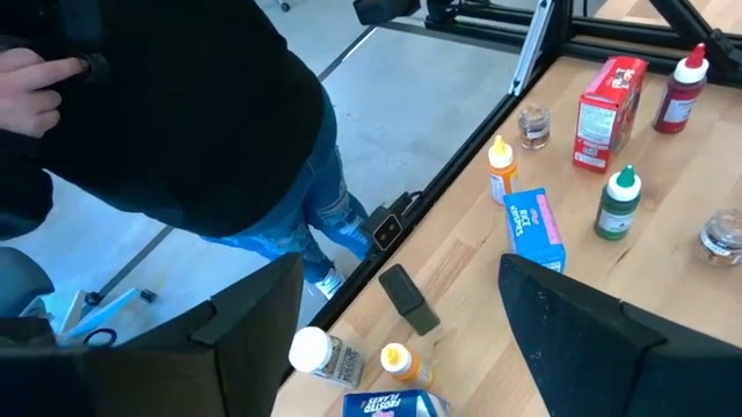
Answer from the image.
Forward distance along the approach axis, fingertips to the red box near (609, 99)? Give it in centimetres.
Around 31.9 centimeters forward.
Please say if the red box near (609, 99) is on the left or right of the tool.
For the red box near (609, 99), it's right.
